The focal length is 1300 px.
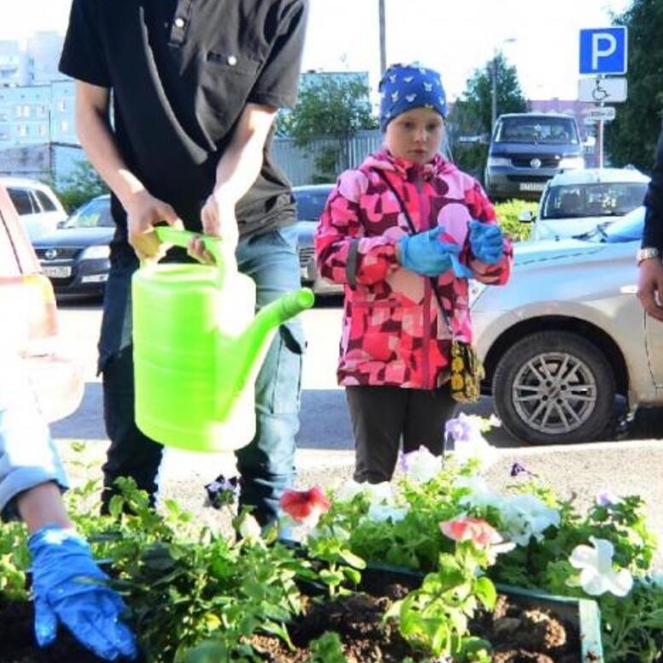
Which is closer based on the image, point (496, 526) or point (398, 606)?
point (398, 606)

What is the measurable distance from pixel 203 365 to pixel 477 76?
204 feet

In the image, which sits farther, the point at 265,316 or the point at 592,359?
the point at 592,359

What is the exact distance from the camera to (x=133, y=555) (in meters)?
2.16

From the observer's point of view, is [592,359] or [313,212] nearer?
[592,359]

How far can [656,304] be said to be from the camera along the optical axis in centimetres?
383

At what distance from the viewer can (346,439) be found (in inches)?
294

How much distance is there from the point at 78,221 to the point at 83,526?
15.7 m

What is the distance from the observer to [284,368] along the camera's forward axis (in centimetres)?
321

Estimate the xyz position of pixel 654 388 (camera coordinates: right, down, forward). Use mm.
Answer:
(1723, 301, 6998)

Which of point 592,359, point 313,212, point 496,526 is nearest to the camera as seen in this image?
point 496,526

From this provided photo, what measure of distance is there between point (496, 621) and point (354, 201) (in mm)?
2146

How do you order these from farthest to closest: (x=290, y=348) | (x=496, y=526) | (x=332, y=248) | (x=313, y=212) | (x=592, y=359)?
(x=313, y=212) → (x=592, y=359) → (x=332, y=248) → (x=290, y=348) → (x=496, y=526)

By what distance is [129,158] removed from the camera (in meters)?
3.25

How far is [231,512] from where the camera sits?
2.83 metres

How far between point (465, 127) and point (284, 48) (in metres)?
53.2

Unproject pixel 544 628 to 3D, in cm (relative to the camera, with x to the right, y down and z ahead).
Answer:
(33, 46, 203)

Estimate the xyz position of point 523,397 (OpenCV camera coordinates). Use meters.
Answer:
(1.04, 0.36, 7.13)

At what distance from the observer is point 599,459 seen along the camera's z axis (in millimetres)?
6689

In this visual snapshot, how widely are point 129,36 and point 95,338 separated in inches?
371

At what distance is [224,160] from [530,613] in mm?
1456

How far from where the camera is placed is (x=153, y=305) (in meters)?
2.44

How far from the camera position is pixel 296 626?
2.09 m
